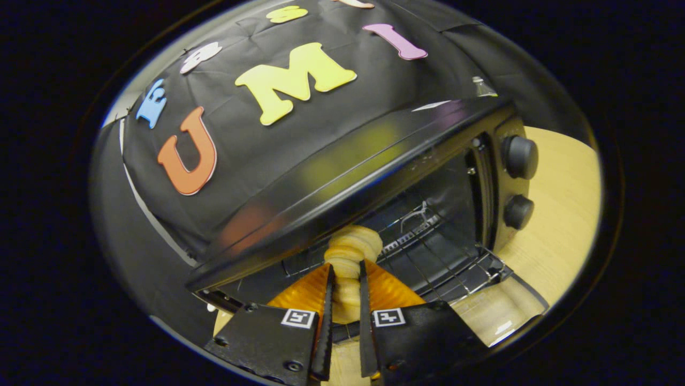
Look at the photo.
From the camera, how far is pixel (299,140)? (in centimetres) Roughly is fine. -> It's roughly 46 centimetres from the lens.
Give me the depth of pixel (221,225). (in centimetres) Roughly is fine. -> Somewhere near 50 centimetres.
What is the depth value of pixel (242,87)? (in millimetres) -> Depth: 397 millimetres.
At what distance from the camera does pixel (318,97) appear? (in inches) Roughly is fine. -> Estimated at 17 inches.
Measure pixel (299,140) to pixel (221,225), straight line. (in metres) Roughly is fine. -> It's about 0.44 metres.
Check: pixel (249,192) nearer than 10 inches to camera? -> No
